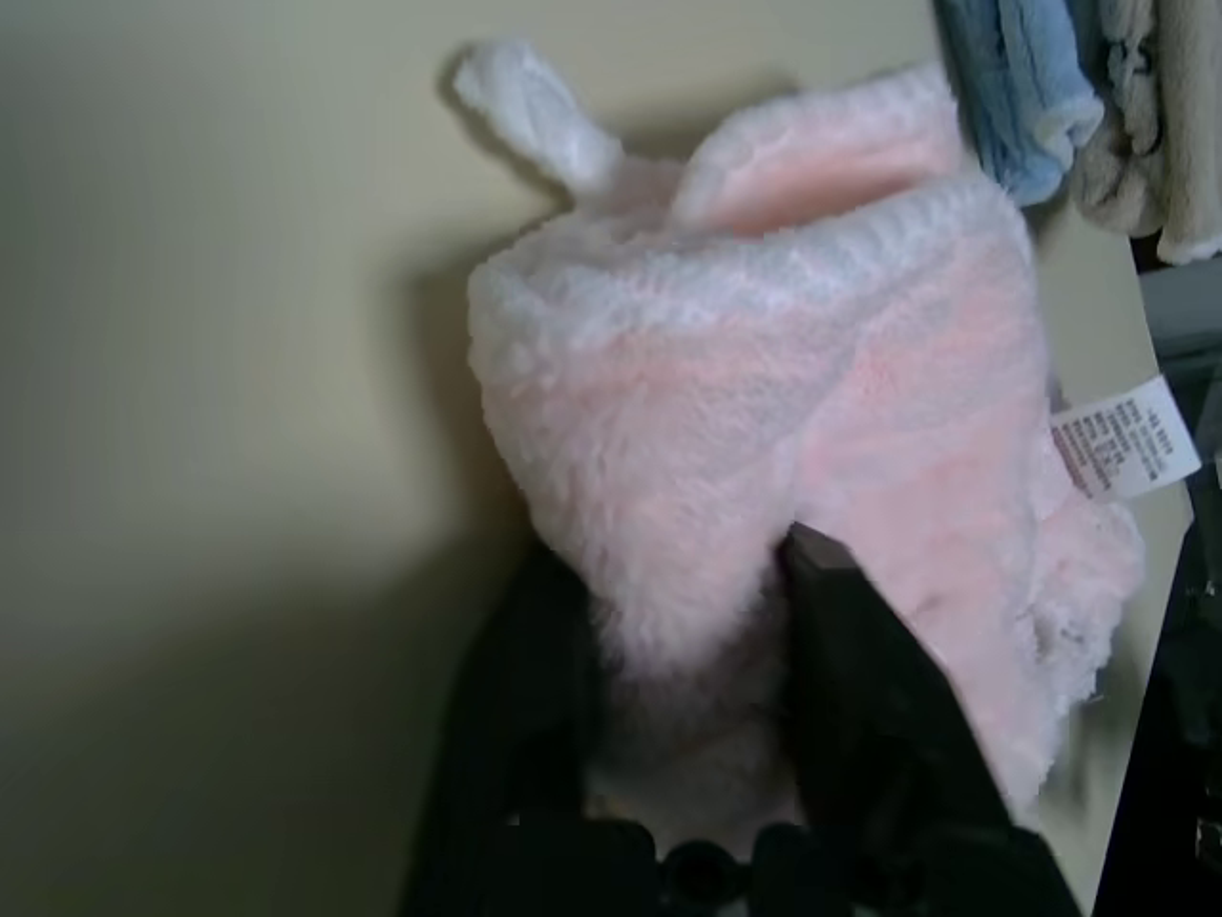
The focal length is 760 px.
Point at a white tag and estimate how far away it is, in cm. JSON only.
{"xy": [1127, 444], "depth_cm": 18.5}
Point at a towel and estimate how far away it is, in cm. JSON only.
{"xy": [770, 333], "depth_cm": 9.3}
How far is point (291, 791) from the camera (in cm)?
9.2
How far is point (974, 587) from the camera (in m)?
0.127
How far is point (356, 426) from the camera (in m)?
0.101
